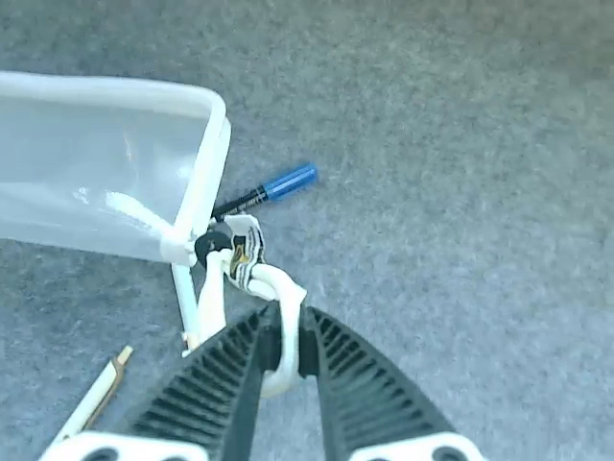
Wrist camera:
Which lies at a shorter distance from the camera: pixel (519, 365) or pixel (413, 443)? pixel (413, 443)
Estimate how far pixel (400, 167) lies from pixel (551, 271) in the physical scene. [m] 0.139 m
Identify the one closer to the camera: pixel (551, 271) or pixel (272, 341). pixel (272, 341)
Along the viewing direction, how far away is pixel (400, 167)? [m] 0.336 m
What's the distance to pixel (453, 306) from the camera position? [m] 0.320 m
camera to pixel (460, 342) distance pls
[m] 0.316 m
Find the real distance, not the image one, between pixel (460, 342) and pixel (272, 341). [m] 0.235 m
